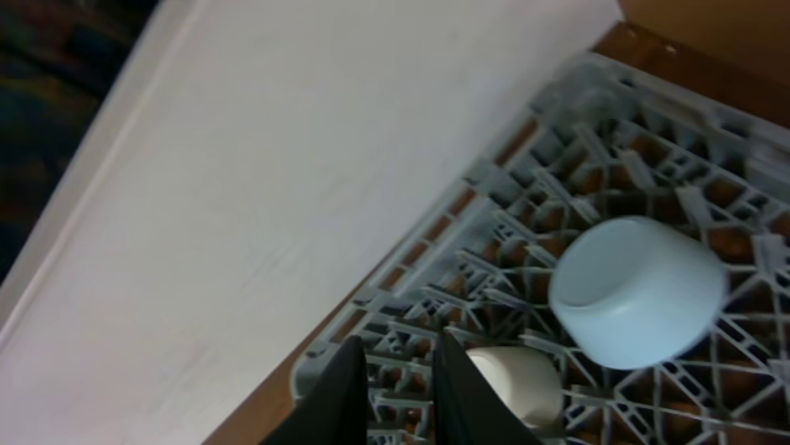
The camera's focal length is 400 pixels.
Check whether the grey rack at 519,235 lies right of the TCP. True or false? True.
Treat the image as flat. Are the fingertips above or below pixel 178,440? Above.
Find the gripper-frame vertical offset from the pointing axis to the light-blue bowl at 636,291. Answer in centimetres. Down by 8.7 cm.
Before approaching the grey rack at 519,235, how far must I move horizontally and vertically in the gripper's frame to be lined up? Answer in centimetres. Right by 13.8 cm; down by 12.6 cm.
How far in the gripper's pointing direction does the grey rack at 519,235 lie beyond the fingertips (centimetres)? 32.3 cm.
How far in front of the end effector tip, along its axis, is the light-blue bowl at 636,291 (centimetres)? 15.9 cm.
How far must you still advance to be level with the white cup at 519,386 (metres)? 0.155 m.
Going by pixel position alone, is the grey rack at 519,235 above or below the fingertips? Above.
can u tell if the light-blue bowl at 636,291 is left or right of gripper Right.
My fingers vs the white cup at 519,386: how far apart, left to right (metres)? Right by 0.097 m.
